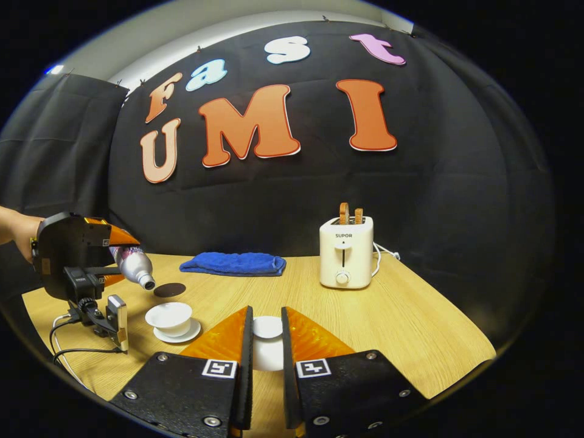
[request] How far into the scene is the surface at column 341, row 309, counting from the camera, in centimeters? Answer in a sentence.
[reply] Measured from the camera, the surface at column 341, row 309 is 32.3 cm away.
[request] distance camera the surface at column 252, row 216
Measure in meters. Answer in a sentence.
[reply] In this image, the depth of the surface at column 252, row 216 is roughly 0.656 m.
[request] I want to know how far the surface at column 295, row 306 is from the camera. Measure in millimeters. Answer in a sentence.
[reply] Relative to the camera, the surface at column 295, row 306 sits at a depth of 358 mm.
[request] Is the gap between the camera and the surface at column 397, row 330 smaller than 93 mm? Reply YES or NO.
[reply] NO
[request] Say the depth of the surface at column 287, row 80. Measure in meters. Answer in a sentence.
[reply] The range from the camera to the surface at column 287, row 80 is 0.522 m.
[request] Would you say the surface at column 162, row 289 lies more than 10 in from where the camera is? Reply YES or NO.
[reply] YES
